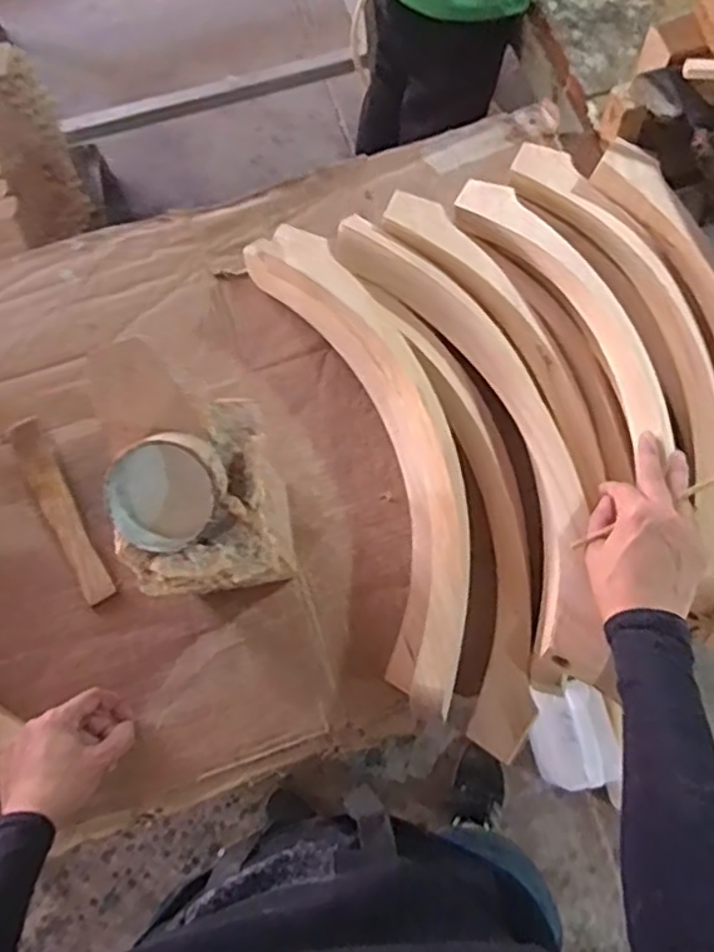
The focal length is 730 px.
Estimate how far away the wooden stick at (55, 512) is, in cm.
76.6
